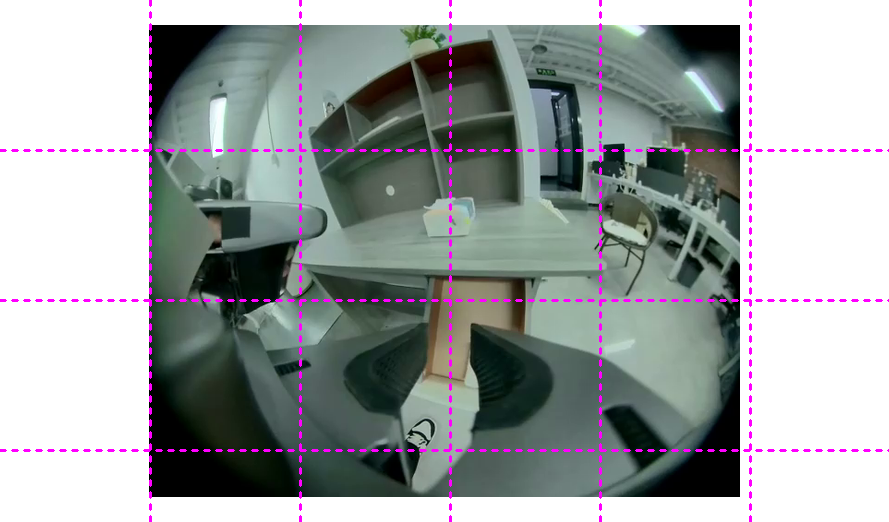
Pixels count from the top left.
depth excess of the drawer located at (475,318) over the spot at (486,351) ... 19 centimeters
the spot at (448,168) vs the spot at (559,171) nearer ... the spot at (448,168)
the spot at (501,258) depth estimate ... 18 centimeters
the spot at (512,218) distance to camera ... 30 centimeters
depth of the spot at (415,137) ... 43 centimeters
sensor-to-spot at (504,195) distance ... 48 centimeters
